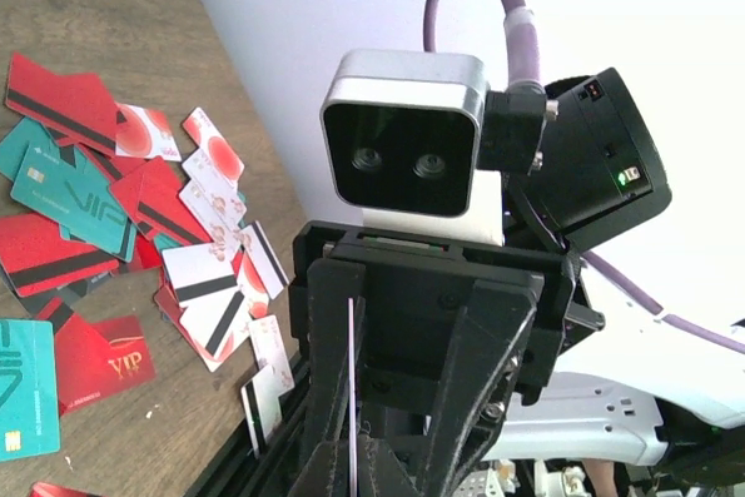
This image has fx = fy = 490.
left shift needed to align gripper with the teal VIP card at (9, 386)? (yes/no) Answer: yes
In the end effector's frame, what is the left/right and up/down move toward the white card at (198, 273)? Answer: 14.5 centimeters to the left, 11.1 centimeters down
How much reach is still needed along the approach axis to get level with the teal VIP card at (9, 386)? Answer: 17.4 centimeters
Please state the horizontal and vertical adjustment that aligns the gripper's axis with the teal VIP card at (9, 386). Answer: 21.0 centimeters to the left, 10.7 centimeters down
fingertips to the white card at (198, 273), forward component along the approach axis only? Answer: 35.9 centimeters
